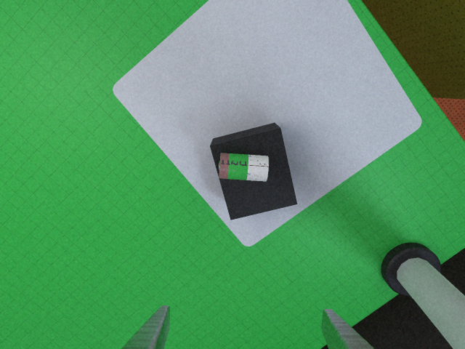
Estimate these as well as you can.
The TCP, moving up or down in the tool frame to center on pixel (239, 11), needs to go twenty-three centimetres up.
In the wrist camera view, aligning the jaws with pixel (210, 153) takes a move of four centimetres left and three centimetres up.
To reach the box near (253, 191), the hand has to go right.
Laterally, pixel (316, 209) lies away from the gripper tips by thirteen centimetres right.
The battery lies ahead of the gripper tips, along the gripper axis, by twenty-six centimetres.
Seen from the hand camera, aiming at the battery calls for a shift up.
